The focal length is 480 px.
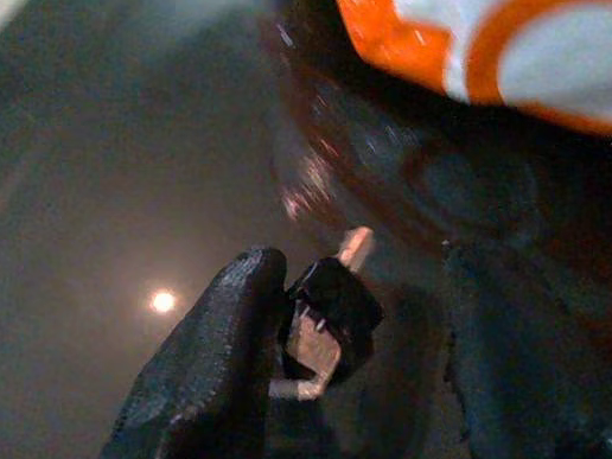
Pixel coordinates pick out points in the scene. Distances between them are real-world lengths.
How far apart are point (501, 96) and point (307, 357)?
8.7 centimetres

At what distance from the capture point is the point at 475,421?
0.246 feet

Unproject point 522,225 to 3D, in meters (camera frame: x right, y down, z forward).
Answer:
(0.066, -0.001, 0.143)

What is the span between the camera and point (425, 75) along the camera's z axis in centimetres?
14.0

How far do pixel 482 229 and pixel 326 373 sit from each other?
0.240 feet

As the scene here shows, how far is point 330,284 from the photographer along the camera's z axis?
103 mm

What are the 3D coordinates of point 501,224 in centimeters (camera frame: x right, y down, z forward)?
(6.0, -0.1, 14.5)

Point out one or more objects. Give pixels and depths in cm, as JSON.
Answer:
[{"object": "small black key", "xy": [325, 322], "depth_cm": 10.0}]

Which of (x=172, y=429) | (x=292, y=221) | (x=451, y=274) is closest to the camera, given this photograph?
(x=172, y=429)

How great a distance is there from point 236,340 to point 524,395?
1.60 inches

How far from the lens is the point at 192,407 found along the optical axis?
61mm

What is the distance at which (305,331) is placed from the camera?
0.099 metres

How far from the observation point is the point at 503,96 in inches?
5.01

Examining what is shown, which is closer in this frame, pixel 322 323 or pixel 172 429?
pixel 172 429

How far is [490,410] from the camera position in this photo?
0.071m

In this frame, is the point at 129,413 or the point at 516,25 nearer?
the point at 129,413

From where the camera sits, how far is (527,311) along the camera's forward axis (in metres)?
0.069

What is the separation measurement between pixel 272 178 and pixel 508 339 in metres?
0.111
